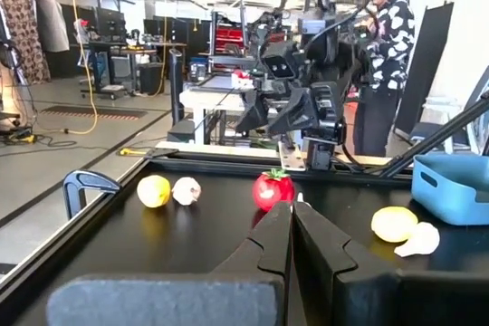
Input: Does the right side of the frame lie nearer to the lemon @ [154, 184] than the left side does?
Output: no
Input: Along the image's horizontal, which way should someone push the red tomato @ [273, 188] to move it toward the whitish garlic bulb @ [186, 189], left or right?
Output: left
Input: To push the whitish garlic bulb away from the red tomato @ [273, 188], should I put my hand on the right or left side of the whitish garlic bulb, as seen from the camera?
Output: right
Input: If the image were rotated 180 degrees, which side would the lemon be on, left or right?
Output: right
